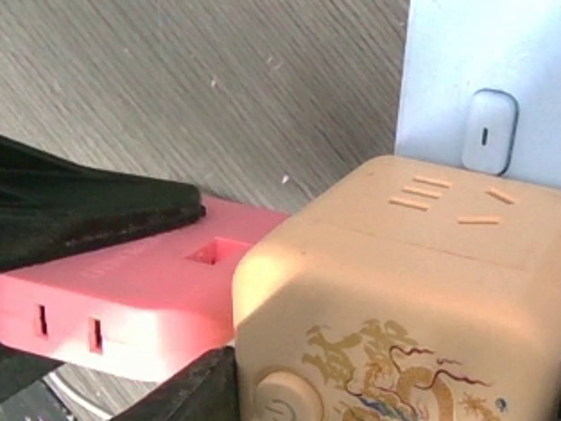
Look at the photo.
- which is nearer, pixel (88,11) or pixel (552,17)
= pixel (552,17)
- which is nearer, pixel (386,357) or pixel (552,34)
= pixel (386,357)
- which is nearer, pixel (481,255) or pixel (495,88)
= pixel (481,255)
- Quick one: depth of pixel (319,409)? In metres, please. Round it. Digits only.
= 0.13
